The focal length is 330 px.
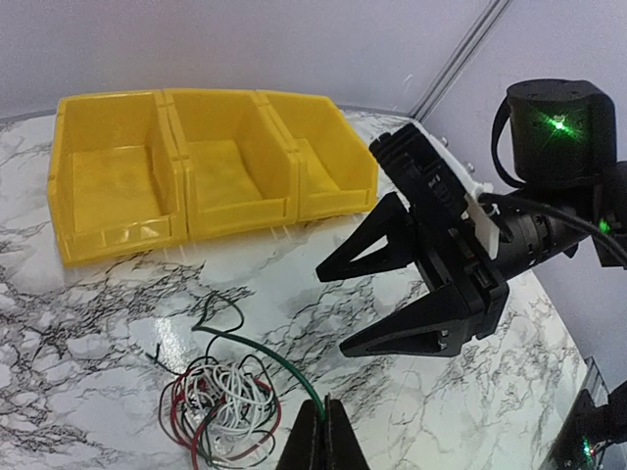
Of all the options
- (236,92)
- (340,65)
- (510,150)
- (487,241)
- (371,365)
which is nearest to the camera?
(487,241)

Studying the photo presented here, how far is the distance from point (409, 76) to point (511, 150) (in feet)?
0.93

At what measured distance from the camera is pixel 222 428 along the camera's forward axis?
9.14 inches

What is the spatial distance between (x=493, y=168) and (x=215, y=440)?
2.417 ft

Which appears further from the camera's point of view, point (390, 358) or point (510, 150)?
point (510, 150)

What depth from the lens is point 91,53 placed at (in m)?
0.32

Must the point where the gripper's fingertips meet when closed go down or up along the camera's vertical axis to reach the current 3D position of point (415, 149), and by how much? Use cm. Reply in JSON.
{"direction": "up", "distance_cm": 9.3}

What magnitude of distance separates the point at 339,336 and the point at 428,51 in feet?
2.06

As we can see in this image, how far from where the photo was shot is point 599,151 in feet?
0.49

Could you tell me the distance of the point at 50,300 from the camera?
0.733ft

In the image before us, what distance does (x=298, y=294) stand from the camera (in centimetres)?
33.9

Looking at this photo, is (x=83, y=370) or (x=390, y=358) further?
(x=390, y=358)

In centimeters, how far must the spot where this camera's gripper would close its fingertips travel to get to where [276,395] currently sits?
19.7

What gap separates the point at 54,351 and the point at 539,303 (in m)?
0.72

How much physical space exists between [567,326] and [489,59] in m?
0.63

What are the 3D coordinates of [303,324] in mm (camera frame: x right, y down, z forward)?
(-16, 82, 321)

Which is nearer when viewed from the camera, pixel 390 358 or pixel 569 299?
pixel 390 358

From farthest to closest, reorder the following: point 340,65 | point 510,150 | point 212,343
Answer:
point 510,150 > point 340,65 > point 212,343

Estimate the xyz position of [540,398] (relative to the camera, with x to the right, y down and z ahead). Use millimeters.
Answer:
(338, 239, 390)

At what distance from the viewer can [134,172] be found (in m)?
0.33

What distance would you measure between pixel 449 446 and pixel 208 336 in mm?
280

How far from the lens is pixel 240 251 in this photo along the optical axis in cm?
34.0

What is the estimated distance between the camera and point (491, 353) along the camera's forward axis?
15.82 inches

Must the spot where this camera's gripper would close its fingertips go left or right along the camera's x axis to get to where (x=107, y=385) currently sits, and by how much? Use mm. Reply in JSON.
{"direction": "left", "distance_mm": 172}

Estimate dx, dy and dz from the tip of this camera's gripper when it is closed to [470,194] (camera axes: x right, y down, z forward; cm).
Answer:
(6.8, -7.5, 4.7)

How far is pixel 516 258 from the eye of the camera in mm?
185

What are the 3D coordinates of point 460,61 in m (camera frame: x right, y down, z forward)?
(0.335, -0.427, 0.655)
